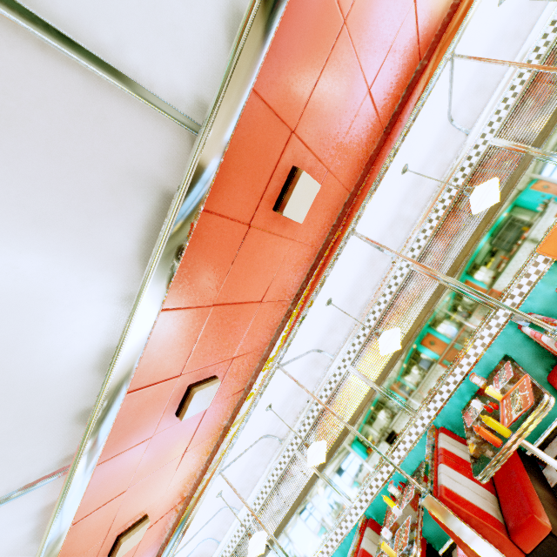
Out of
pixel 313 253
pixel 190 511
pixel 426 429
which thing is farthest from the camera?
pixel 426 429

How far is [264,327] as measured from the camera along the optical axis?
3033 millimetres

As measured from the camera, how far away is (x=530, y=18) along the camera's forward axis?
12.0 ft

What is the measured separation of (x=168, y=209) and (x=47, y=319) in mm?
656

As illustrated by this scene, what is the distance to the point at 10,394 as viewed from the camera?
3.77 ft

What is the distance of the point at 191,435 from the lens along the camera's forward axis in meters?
3.05

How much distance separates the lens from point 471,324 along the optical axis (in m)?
4.01

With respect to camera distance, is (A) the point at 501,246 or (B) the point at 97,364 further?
(A) the point at 501,246

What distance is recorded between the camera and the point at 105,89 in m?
0.88

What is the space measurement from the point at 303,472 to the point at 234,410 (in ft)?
8.70

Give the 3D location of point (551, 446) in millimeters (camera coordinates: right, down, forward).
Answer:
(3412, 2095, 3482)

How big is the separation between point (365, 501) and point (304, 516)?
135 cm

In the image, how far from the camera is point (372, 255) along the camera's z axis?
14.5 feet

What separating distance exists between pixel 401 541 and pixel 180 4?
4799 mm

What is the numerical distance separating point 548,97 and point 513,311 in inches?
125

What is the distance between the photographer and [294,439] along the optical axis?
5.30 metres

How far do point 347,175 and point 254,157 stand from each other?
1343 mm

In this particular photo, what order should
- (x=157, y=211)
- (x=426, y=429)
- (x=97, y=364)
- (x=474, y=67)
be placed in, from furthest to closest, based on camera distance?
(x=426, y=429), (x=474, y=67), (x=97, y=364), (x=157, y=211)

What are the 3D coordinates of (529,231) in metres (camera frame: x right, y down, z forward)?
(3.36, -0.63, 3.72)

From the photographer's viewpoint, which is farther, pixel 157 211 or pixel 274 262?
pixel 274 262

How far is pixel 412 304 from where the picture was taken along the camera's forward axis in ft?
14.3

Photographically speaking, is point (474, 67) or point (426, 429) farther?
point (426, 429)

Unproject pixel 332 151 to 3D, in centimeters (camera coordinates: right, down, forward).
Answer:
(44, -103, 227)
